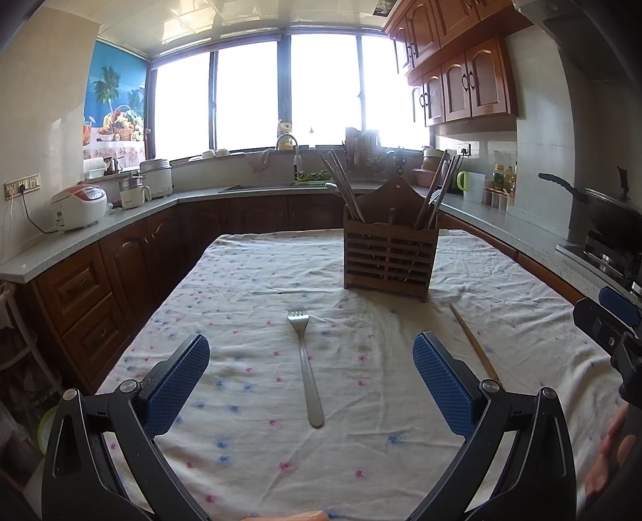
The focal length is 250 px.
Please tell me the depth of the slatted wooden utensil holder as seen from the camera. Answer in m. Round it.

0.4 metres

What's farther from the viewpoint: the spot at (323, 168) or the spot at (200, 217)?

The spot at (323, 168)

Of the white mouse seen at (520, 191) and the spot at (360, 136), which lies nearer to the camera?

Not in the image

Please determine how far apart the flowered tablecloth seen at (249, 280) and the spot at (155, 345) are. Answer in m. Round it.

0.2 metres

Find the depth of the spot at (381, 139). Answer in m. Round it.

1.9 metres

distance camera the sink tap
Answer in m. Round it.

1.7 metres

Point to the steel fork.

(307, 369)

